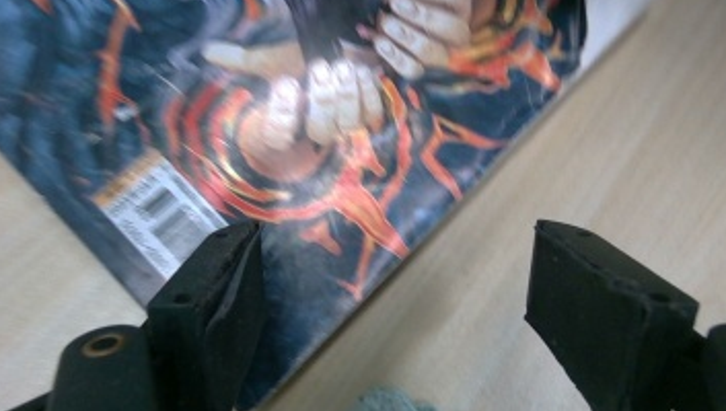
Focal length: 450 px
> Which object lies further away from the lens, the spot at [513, 377] or the spot at [632, 1]?
spot at [632, 1]
> Which object lies further away from the lens, the spot at [325, 409] or the spot at [459, 214]?
spot at [459, 214]
> Which object lies further away from the lens, the spot at [79, 321] or the spot at [620, 331]?
spot at [79, 321]
> Does the gap between the lens and the spot at [469, 208] exceed 230 millimeters?
no
